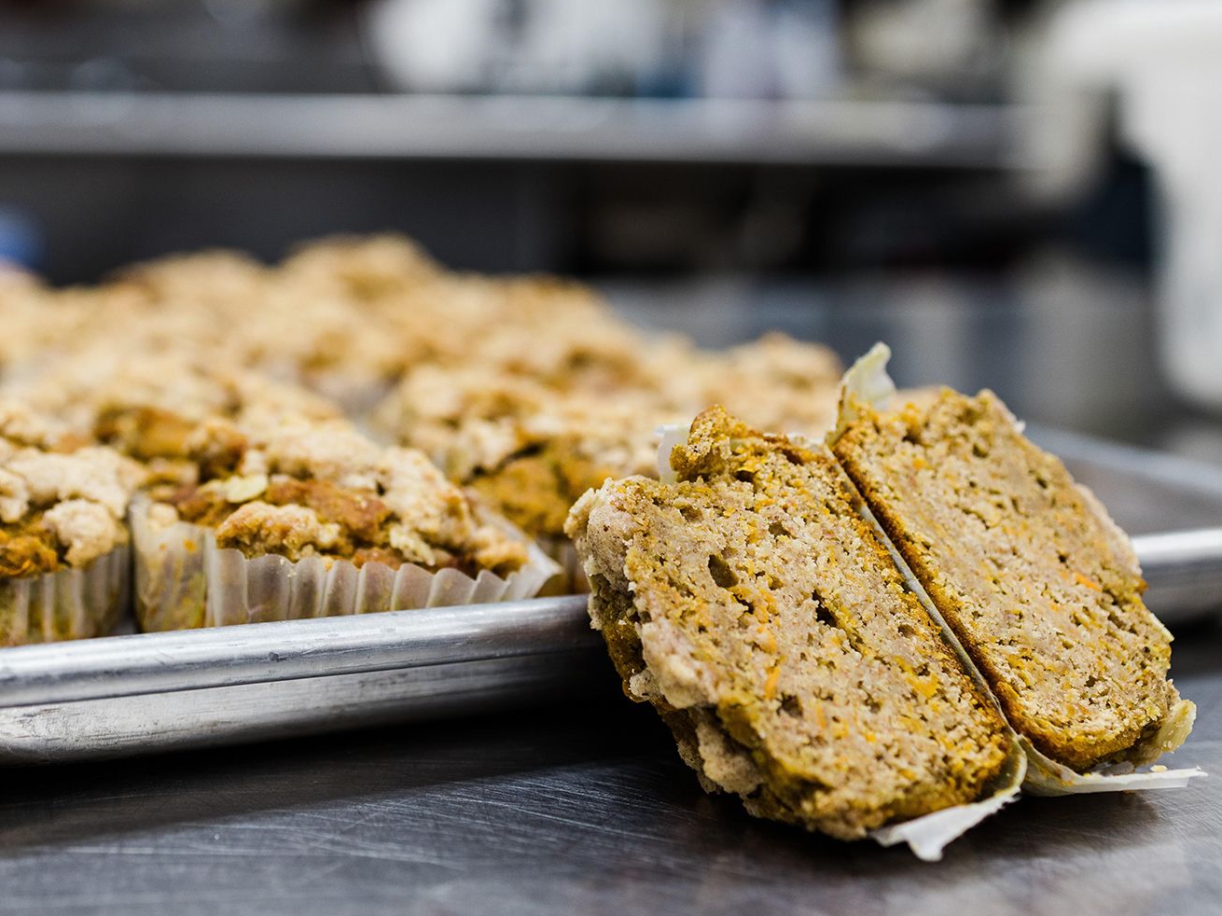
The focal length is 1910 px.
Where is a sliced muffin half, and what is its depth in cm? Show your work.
Pixel: (783, 637)
Endpoints: (632, 479), (944, 805)
Span in the image = sqrt((944 - 632)^2 + (805 - 479)^2) = 451 px
Real span: about 7.0 cm
Depth = focal length * real span / span in the image = 1910 * 7.0 / 451 = 29.6 cm
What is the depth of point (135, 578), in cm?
34.4
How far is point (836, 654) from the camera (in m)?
0.296
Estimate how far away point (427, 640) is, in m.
0.305
